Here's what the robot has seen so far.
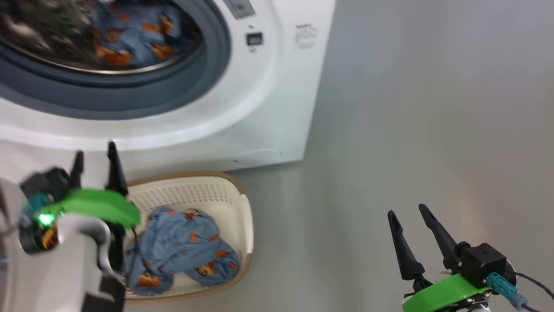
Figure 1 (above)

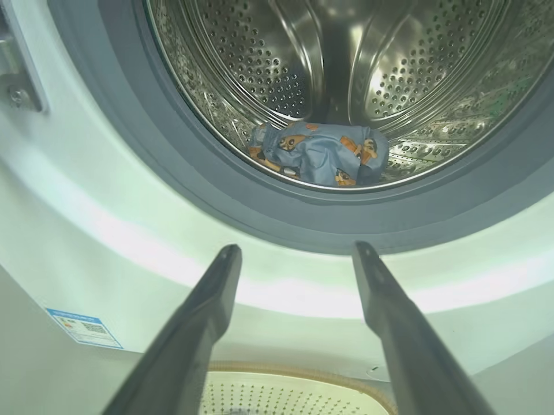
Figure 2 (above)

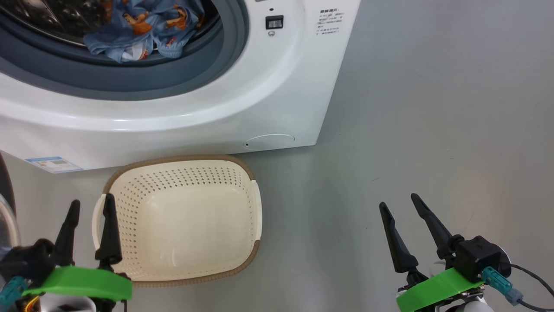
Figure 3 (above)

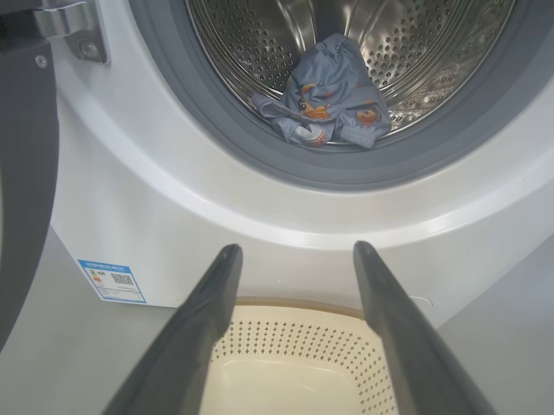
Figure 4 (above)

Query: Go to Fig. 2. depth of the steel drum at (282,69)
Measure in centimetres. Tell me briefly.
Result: In camera coordinates, the steel drum at (282,69) has a depth of 48.3 centimeters.
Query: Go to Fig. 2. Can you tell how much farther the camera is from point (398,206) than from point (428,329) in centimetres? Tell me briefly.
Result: Depth-wise, point (398,206) exceeds point (428,329) by 17.9 centimeters.
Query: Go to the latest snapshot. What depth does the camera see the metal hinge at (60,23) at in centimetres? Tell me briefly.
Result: Seen from the camera, the metal hinge at (60,23) lies at a depth of 17.7 centimeters.
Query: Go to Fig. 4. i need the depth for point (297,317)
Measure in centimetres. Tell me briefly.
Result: The range from the camera to point (297,317) is 38.4 centimeters.
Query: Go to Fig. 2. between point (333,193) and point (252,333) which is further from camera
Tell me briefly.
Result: Of the two, point (333,193) and point (252,333), the farther is point (252,333).
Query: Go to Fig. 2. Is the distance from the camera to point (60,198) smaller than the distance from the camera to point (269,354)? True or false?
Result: true
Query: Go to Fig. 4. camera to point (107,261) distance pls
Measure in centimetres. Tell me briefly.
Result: Measured from the camera, point (107,261) is 37.4 centimeters away.
